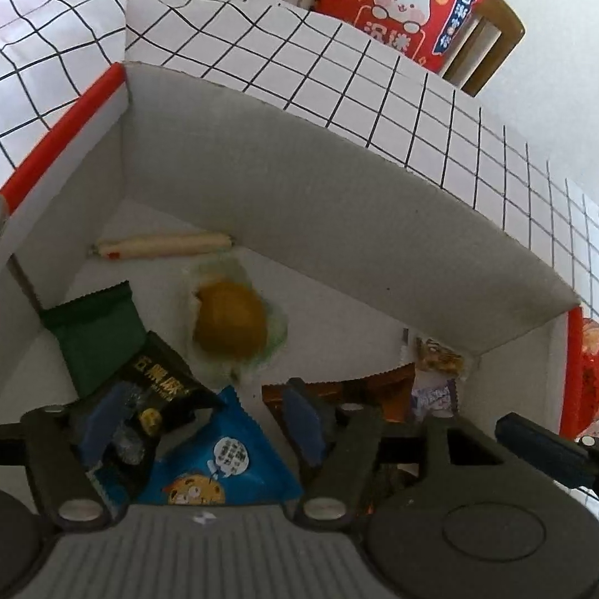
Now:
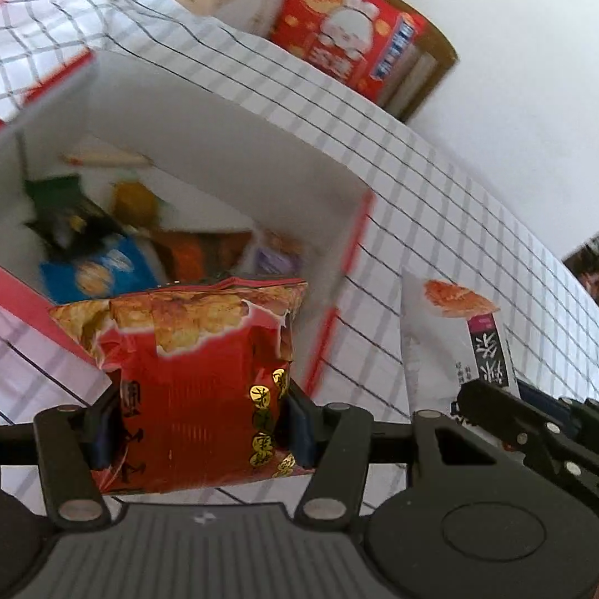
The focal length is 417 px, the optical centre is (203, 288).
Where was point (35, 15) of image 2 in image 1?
[23, 12]
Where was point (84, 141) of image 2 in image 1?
[123, 211]
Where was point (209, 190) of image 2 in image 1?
[332, 281]
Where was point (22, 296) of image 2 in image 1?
out of view
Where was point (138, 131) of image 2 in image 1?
[215, 198]
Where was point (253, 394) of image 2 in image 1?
out of view
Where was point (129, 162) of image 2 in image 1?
[204, 246]
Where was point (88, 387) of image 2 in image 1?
out of view
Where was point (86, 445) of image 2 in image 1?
on the gripper
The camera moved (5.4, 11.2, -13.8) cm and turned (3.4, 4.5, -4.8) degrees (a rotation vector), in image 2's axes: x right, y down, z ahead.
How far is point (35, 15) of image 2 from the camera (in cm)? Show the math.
Match in image 1: (23, 12)
Lens distortion: too large to triangulate
Depth ≈ 45.1 cm
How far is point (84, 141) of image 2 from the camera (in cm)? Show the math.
Match in image 1: (123, 211)
Lens distortion: too large to triangulate
Depth ≈ 39.6 cm
